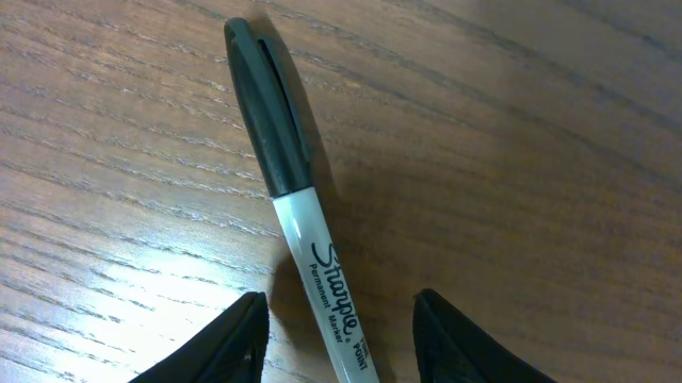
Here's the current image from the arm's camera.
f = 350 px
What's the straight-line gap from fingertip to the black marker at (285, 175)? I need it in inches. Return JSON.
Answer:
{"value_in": 1.6}
